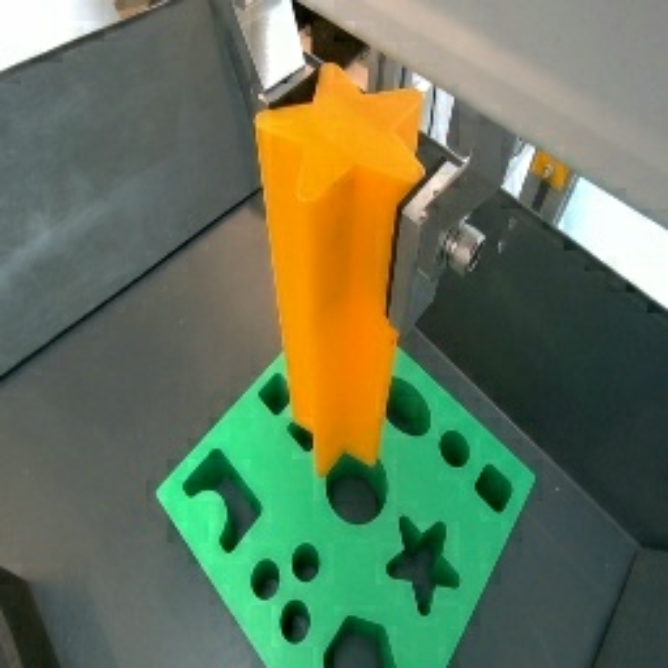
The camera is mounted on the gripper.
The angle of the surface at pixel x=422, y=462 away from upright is 90°.
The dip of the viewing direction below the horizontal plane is 53°.
